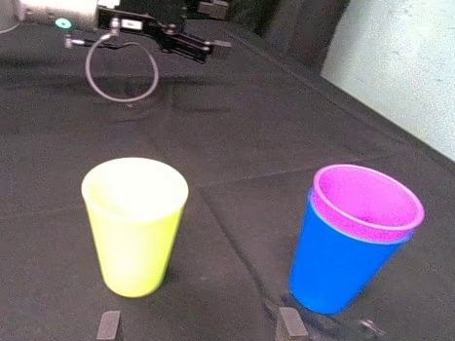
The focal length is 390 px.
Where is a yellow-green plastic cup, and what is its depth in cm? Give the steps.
Position in the image: (135, 196)
Edge pixels: (127, 158), (158, 286)
Size in the image = √((158 - 127)² + (286 - 158)²) = 132 px
Actual size ≈ 9.2 cm
Depth = focal length × actual size / size in the image = 390 × 9.2 / 132 = 27.2 cm
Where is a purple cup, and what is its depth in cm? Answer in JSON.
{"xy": [360, 201], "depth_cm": 26.7}
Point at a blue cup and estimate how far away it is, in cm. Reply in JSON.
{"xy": [334, 264], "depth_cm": 23.6}
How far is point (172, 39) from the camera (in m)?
0.412
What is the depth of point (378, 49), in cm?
85.4
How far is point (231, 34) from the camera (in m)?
0.807
